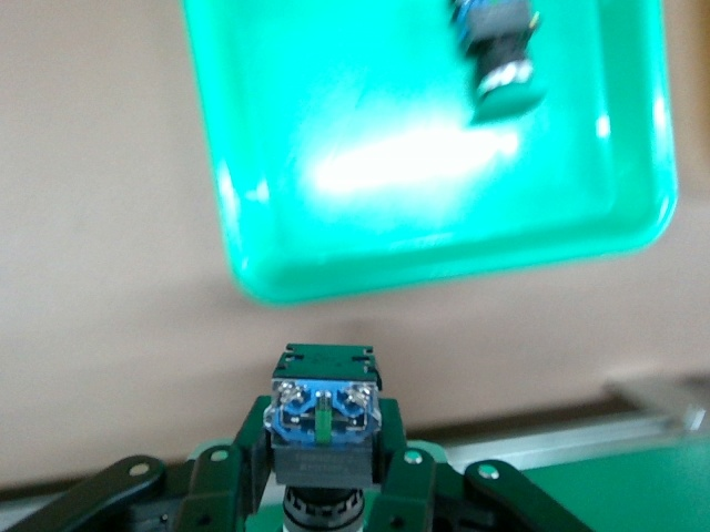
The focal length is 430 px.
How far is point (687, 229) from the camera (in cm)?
25.8
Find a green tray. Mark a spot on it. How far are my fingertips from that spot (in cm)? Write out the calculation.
Where the fingertips would meet: at (329, 424), depth ~ 16.4 cm
Green tray: at (361, 180), depth ~ 26.2 cm
Forward = object depth - fingertip depth = 26.2 - 16.4 = 9.8 cm
Right of the fingertips ~ 1.3 cm
Down from the fingertips ~ -11.3 cm
Distance = sqrt(forward**2 + right**2 + down**2) = sqrt(9.8**2 + 1.3**2 + (-11.3)**2) = 15.0 cm
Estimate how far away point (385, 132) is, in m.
0.259
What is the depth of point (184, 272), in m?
0.271
